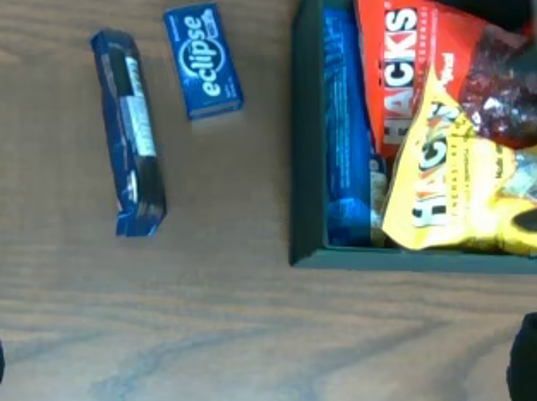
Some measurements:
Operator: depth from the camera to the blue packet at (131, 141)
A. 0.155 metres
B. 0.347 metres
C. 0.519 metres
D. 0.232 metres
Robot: B.
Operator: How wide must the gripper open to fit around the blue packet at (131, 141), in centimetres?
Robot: 2.8 centimetres.
